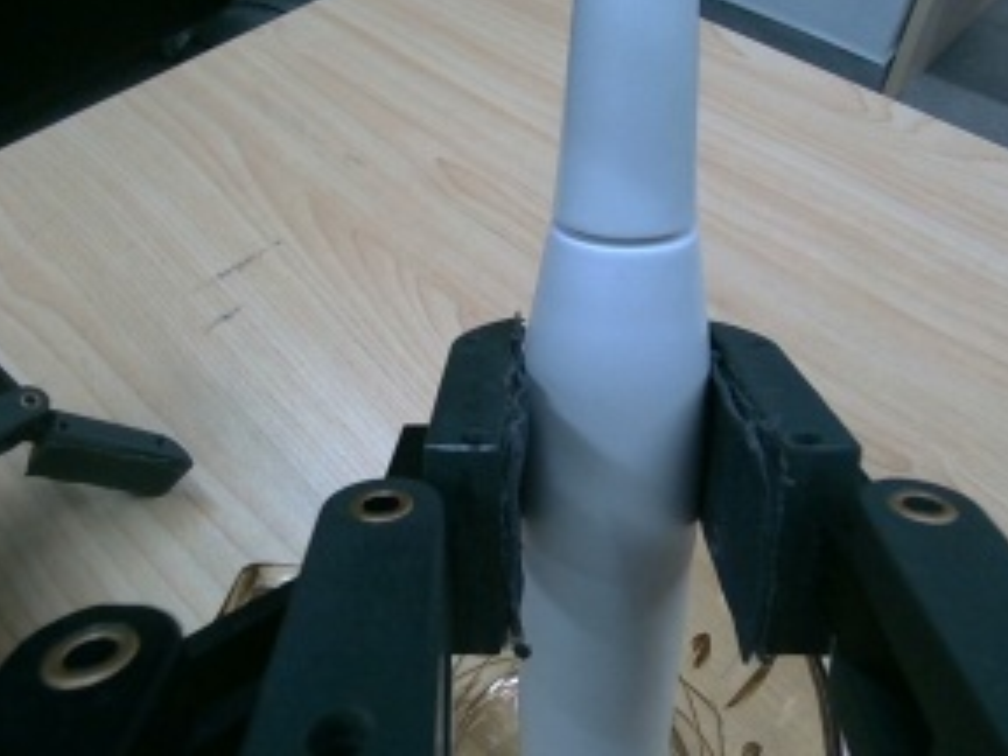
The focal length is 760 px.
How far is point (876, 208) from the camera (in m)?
0.325
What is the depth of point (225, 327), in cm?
28.7
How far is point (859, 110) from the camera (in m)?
0.367
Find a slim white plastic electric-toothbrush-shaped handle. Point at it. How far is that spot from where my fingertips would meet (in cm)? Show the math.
Where the fingertips would meet: at (604, 379), depth ≈ 11.2 cm
Slim white plastic electric-toothbrush-shaped handle: at (617, 442), depth ≈ 8.8 cm
Ahead = object depth - fingertip depth = 8.8 - 11.2 = -2.4 cm
Right of the fingertips ≈ 0.0 cm
Down from the fingertips ≈ 0.6 cm
Total distance = √(ahead² + right² + down²) = √((-2.4)² + 0.0² + 0.6²) = 2.5 cm
